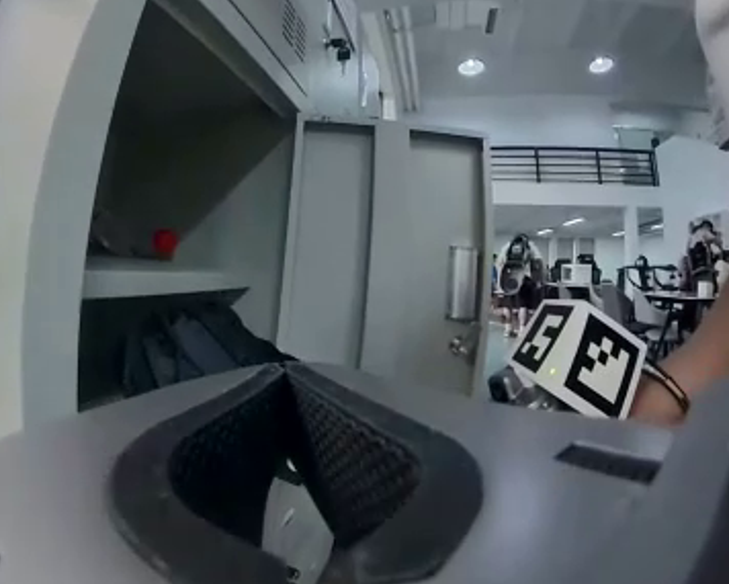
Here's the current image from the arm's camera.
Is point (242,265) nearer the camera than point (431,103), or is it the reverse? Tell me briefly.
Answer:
Point (242,265).
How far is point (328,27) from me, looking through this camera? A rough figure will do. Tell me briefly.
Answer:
That's 42 cm.
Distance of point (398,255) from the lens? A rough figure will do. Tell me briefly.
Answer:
Point (398,255) sits about 38 cm away.
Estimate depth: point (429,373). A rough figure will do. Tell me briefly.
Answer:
Depth: 41 cm.
